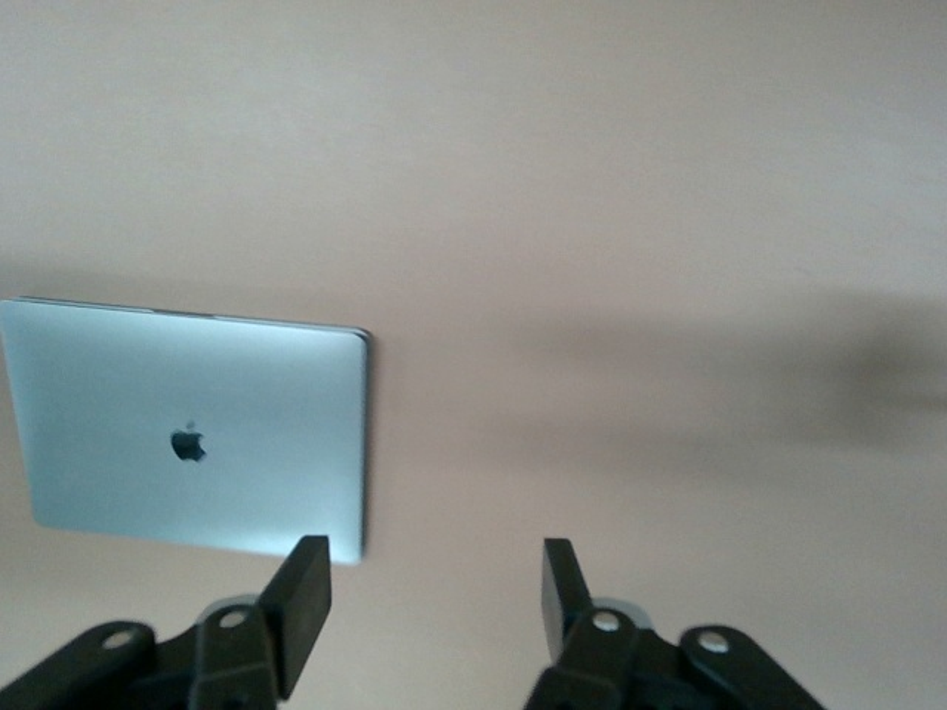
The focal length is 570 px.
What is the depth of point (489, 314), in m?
0.45
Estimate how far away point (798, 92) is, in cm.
39.9
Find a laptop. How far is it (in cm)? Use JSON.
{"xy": [175, 428], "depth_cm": 48.2}
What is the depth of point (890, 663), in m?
0.50
